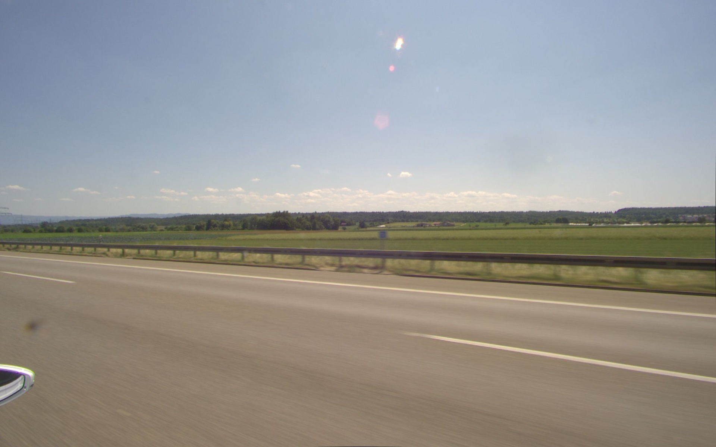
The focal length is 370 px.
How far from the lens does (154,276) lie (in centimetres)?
1296

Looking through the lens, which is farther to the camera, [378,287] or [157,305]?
[378,287]

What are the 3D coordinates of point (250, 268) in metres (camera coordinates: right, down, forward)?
(-4.74, 1.61, 16.09)

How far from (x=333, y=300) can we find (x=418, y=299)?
195cm

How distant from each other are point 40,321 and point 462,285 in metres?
9.58

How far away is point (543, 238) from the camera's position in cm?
6074

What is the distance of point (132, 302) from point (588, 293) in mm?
10955

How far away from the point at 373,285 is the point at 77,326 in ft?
22.5

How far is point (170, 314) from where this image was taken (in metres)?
6.90

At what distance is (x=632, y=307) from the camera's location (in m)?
7.48

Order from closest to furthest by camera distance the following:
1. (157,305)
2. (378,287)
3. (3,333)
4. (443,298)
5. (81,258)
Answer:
(3,333) < (157,305) < (443,298) < (378,287) < (81,258)

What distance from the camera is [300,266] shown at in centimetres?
1549

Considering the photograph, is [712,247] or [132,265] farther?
[712,247]

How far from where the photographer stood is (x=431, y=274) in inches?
487

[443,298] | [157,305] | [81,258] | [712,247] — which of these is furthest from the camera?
[712,247]

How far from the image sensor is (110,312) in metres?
7.18

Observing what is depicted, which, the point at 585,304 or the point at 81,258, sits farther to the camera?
the point at 81,258

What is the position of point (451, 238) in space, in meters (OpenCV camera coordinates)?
(17.26, 1.55, 68.36)

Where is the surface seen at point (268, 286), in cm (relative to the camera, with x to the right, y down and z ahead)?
(-260, 157, 1058)

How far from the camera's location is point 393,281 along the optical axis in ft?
38.1

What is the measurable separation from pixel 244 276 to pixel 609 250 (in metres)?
38.6

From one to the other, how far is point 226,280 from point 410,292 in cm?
629

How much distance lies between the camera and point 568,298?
27.8ft
